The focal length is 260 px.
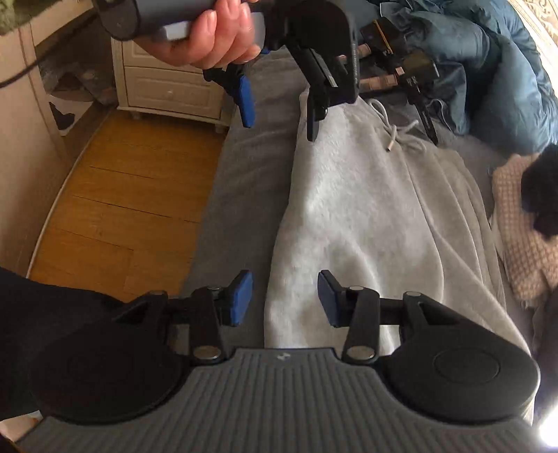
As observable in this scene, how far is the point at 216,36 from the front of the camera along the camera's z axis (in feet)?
0.416

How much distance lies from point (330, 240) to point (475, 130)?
2.142ft

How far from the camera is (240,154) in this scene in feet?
0.842

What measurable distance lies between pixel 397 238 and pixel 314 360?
0.189 m

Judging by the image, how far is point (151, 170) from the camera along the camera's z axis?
31.88 inches

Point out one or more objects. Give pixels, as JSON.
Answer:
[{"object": "blue duvet", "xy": [488, 80]}]

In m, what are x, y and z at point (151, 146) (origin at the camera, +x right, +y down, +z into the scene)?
(-0.493, -0.287, 0.857)

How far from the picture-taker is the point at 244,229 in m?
0.211

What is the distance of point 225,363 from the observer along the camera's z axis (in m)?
0.055

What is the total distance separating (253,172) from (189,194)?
2.064 ft

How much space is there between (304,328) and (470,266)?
0.186m

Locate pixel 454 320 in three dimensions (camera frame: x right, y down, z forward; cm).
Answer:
(5.5, 3.2, 6.7)

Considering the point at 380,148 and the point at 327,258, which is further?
the point at 380,148

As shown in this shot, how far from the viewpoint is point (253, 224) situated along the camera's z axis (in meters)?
0.213

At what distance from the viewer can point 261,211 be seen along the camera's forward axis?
0.220 meters

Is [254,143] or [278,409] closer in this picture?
[278,409]

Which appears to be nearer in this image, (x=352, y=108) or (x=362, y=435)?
(x=362, y=435)

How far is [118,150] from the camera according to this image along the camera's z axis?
82.0 centimetres
